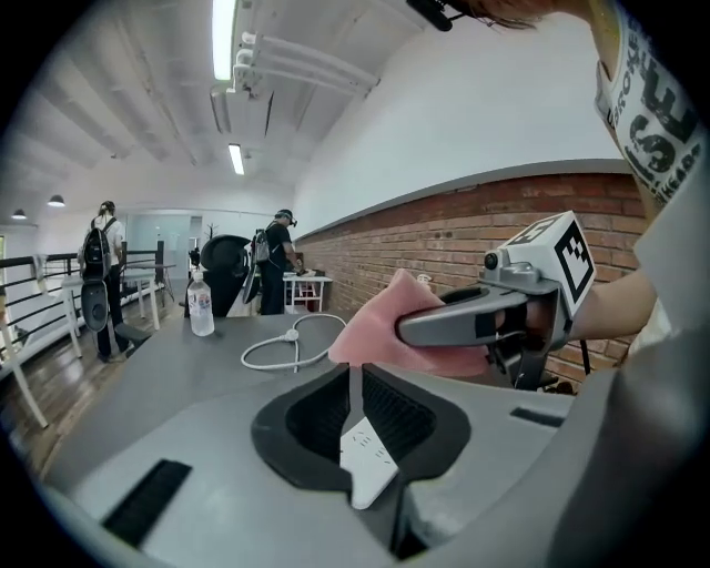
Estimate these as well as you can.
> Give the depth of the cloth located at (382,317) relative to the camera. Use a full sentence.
The distance from the camera to the cloth located at (382,317) comes out to 0.13 metres.
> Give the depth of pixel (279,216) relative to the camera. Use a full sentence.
The distance from the camera to pixel (279,216) comes out to 1.94 metres.
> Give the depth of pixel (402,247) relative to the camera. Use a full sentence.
The distance from the camera to pixel (402,247) comes out to 1.12 metres.
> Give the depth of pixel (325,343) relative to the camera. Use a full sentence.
The distance from the camera to pixel (325,343) comes out to 0.52 metres.
